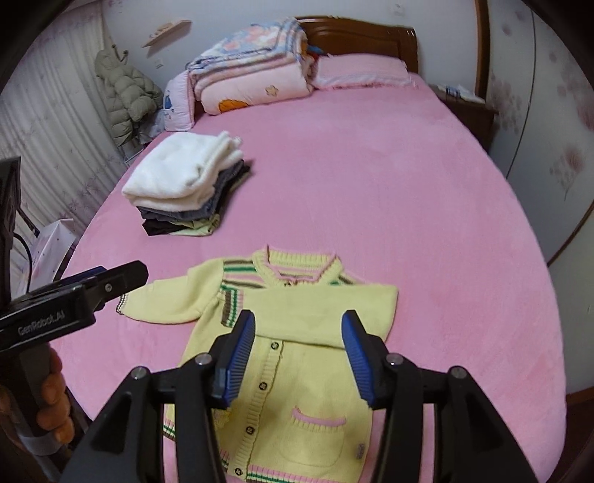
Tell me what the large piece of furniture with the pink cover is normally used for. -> Sleeping on
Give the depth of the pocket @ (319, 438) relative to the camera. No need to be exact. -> 23 cm
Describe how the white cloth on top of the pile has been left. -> Folded and stacked
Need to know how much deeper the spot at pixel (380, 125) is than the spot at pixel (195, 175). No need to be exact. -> 24 cm
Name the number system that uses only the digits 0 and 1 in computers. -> Binary
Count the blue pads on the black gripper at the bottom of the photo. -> Two
